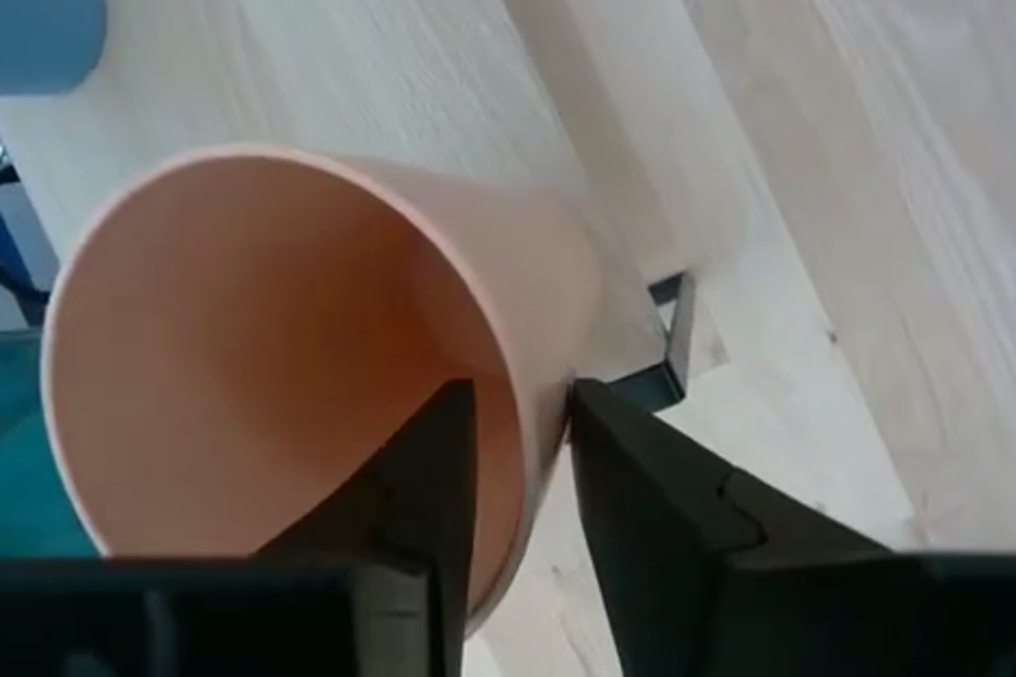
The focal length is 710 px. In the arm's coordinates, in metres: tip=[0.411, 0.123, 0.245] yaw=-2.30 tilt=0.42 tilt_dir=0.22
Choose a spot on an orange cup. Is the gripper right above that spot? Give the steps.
Orange cup: pixel (294, 285)
Going straight down, the gripper lands at: (615, 324)
Error right in the image ≈ -0.057 m
Error up in the image ≈ 0.017 m
Image right, in the arm's axes = (cos(yaw), sin(yaw)) = (cos(-2.30), sin(-2.30)) = (-0.666, -0.746)
Image up, in the arm's axes = (-sin(yaw), cos(yaw)) = (0.746, -0.666)
Move = error right × image right + error up × image up = -0.057 × (-0.666, -0.746) + 0.017 × (0.746, -0.666) = (0.051, 0.031) m
Target = tip + move = (0.411, 0.123) + (0.051, 0.031) = (0.462, 0.154) m
Distance to move = √(0.051² + 0.031²) = 0.060 m
Lined up (within 0.02 m)? 0.060 ≥ 0.02, so no
